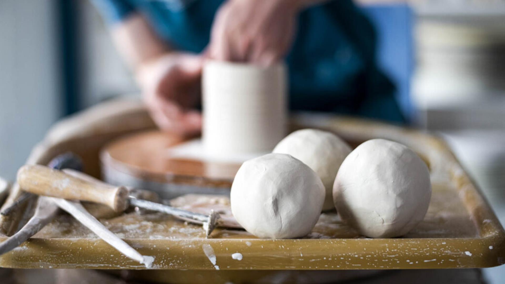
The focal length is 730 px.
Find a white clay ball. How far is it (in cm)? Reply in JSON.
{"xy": [383, 189], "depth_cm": 61.1}
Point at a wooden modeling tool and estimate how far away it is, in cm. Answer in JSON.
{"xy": [99, 193], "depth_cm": 65.6}
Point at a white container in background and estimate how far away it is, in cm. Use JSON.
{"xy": [243, 107], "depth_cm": 90.8}
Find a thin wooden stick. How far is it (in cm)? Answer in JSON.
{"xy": [101, 230], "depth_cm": 60.9}
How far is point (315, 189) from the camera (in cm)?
61.6
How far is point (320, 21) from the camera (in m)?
1.336
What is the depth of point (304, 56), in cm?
136.1
